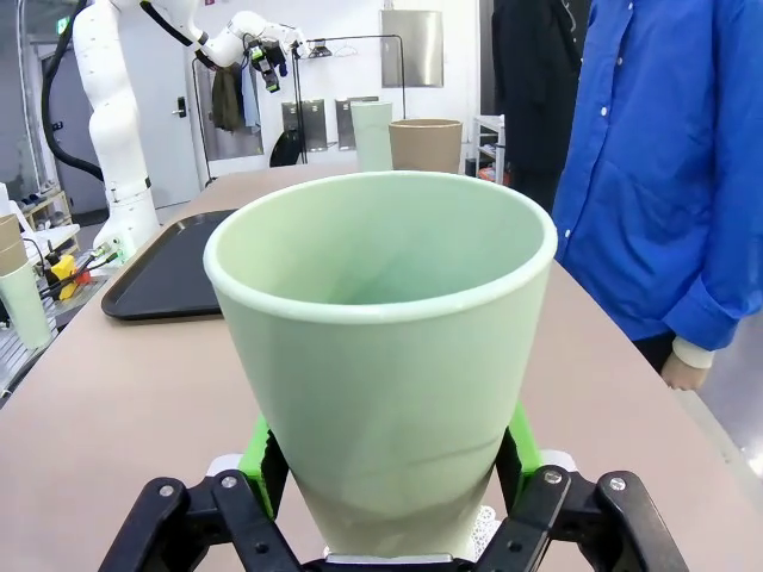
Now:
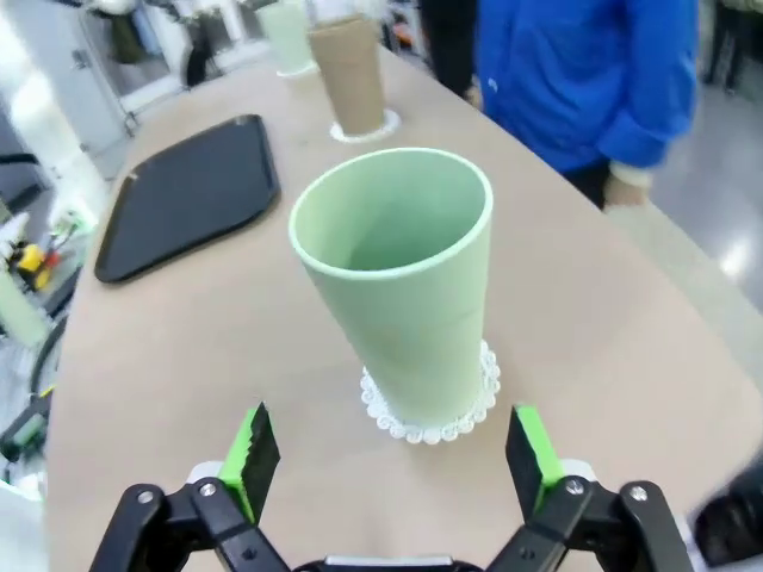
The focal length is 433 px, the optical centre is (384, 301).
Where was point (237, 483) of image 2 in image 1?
on the gripper
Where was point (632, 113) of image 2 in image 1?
[707, 283]
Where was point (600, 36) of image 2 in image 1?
[688, 194]
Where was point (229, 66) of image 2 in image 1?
[318, 162]
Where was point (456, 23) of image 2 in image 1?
[541, 175]
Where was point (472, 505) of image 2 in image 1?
out of view
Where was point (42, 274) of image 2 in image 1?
[68, 287]
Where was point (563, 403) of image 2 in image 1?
out of view
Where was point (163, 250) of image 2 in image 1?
[176, 305]
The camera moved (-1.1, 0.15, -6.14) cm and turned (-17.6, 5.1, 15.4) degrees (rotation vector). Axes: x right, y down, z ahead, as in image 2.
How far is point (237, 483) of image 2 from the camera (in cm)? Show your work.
Same point in image 1: it moves with the camera, so can't triangulate
Depth ≈ 9.7 cm
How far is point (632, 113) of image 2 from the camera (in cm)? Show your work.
Same point in image 1: (707, 283)
Lens distortion: too large to triangulate
Depth ≈ 50.0 cm
